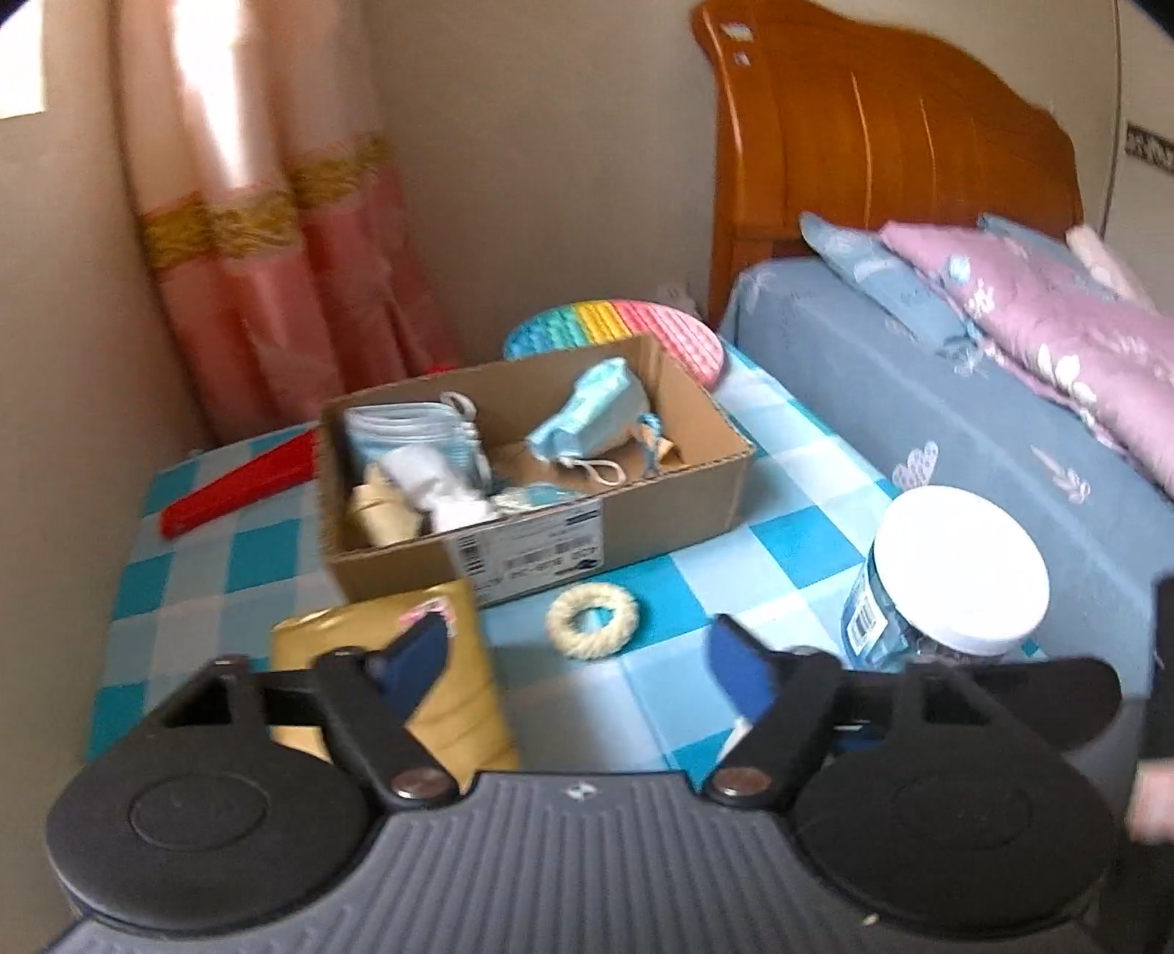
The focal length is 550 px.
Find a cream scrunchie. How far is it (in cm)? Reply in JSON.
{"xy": [577, 643], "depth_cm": 25.7}
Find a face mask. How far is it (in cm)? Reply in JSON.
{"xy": [605, 409], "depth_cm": 33.5}
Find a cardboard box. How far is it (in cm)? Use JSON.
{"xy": [687, 505], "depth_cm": 28.8}
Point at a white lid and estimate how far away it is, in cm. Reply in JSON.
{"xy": [960, 568], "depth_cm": 20.4}
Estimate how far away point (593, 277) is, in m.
1.149
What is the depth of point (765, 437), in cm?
39.8
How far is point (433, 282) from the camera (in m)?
1.031
